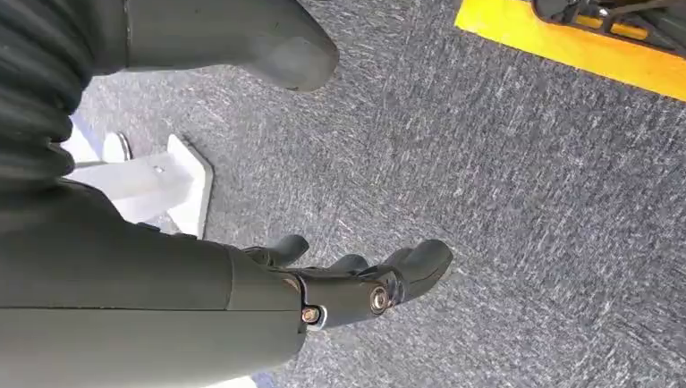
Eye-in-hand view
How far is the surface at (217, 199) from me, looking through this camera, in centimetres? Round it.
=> 120 cm
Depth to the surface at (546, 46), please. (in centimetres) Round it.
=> 52 cm
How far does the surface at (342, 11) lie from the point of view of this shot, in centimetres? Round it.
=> 77 cm
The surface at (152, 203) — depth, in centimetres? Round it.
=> 117 cm
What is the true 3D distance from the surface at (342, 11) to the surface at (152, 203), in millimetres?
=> 804 mm
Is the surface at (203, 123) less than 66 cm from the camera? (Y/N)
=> N
